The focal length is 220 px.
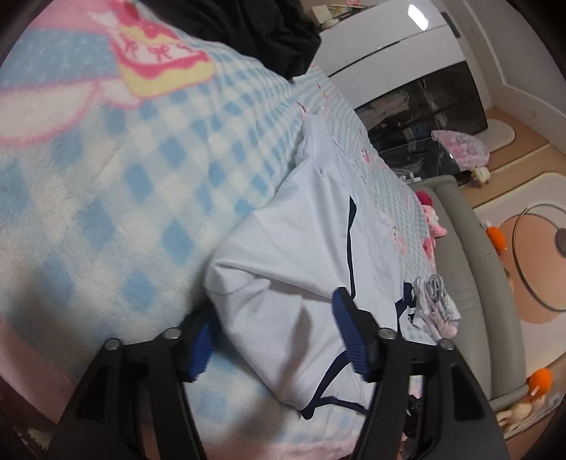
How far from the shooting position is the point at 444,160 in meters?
1.768

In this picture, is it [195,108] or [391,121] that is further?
[391,121]

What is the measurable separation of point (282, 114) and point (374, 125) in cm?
200.8

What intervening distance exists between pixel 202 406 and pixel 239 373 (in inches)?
0.95

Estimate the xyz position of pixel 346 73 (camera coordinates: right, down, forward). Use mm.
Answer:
(609, -1413, 1449)

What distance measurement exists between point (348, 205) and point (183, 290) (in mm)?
158

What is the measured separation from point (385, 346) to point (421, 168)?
8.302 feet

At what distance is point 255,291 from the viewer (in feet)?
0.286

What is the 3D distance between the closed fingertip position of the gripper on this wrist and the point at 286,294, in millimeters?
20

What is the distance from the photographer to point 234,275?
78 millimetres

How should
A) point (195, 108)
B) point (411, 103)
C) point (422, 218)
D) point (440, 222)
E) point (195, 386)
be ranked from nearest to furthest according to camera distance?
1. point (195, 386)
2. point (195, 108)
3. point (422, 218)
4. point (440, 222)
5. point (411, 103)

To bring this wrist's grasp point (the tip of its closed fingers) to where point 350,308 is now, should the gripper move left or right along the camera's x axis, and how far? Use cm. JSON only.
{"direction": "right", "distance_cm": 3.3}

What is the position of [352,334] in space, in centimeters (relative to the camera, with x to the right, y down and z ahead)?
(3.1, 4.1, 7.9)

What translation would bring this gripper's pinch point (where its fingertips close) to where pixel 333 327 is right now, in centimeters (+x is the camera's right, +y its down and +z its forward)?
(4.2, 3.5, 1.8)

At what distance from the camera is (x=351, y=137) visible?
63.9 cm

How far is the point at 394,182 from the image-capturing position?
100.7cm

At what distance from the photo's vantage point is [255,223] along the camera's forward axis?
0.104 meters

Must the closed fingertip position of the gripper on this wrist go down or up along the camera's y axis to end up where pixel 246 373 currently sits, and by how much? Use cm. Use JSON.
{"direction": "down", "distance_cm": 2.8}

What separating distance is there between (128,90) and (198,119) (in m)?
0.047

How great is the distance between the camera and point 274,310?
3.96 inches

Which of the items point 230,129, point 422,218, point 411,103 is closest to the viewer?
point 230,129

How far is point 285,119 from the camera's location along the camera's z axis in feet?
0.773

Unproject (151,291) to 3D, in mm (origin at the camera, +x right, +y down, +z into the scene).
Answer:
(-43, 20, 64)

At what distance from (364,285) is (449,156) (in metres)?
2.495

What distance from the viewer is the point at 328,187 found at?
18.1 centimetres

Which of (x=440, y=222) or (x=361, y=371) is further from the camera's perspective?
(x=440, y=222)

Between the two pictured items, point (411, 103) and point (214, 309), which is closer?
point (214, 309)
